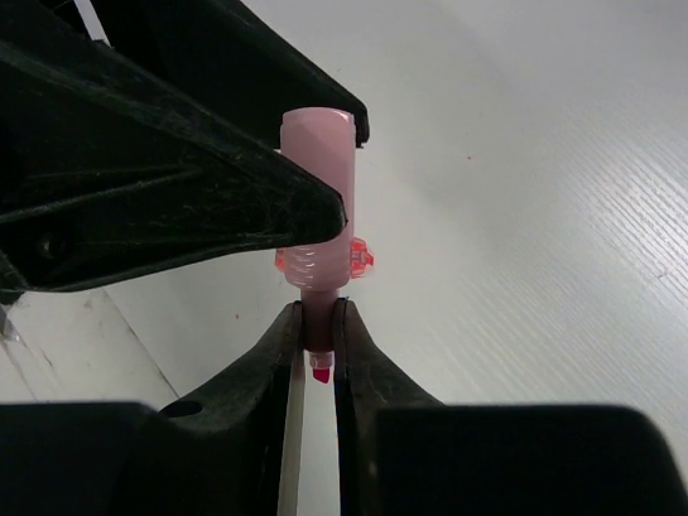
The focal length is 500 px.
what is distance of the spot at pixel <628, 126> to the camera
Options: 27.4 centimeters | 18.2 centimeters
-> 27.4 centimeters
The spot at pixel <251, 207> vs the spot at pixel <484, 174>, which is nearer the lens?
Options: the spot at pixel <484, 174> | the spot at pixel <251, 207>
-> the spot at pixel <251, 207>
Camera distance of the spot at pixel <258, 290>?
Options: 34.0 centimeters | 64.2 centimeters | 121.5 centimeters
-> 34.0 centimeters
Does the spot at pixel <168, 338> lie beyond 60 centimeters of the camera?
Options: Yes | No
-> No
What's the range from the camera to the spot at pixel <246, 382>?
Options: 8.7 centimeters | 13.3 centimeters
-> 8.7 centimeters
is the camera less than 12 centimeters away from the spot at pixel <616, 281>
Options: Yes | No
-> No
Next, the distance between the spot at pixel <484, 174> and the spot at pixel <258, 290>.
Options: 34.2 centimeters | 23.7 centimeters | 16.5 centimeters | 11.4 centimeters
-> 16.5 centimeters
